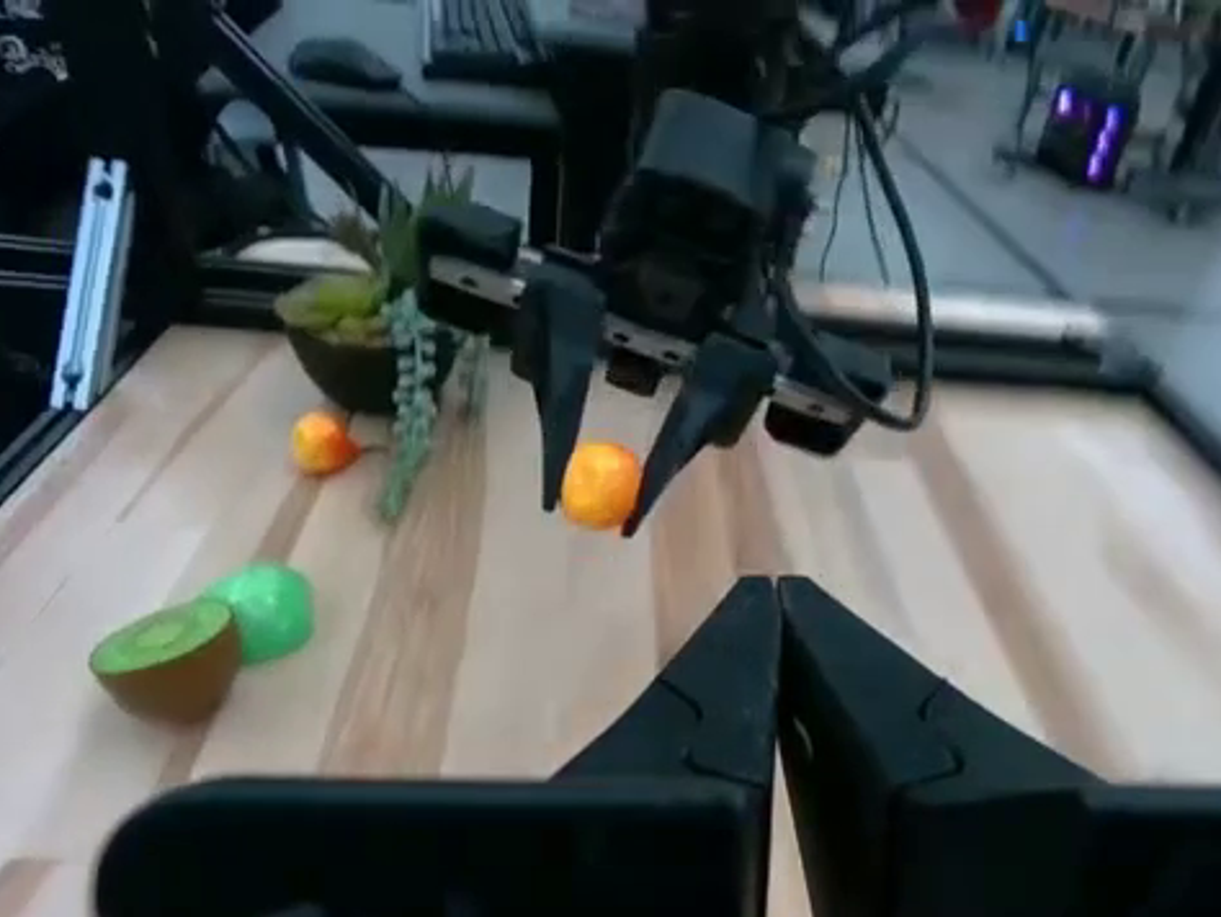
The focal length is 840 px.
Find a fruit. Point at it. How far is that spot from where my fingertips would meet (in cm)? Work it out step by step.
Where the fingertips would meet: at (778, 609), depth ≈ 10.9 cm
Fruit: at (166, 660), depth ≈ 30.4 cm
Ahead = object depth - fingertip depth = 30.4 - 10.9 = 19.5 cm
Right of the fingertips ≈ -20.5 cm
Down from the fingertips ≈ 5.2 cm
Straight-line distance = √(ahead² + right² + down²) = √(19.5² + (-20.5)² + 5.2²) = 28.8 cm
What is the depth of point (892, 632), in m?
0.421
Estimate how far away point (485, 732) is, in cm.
34.1
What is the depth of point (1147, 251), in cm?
402.5
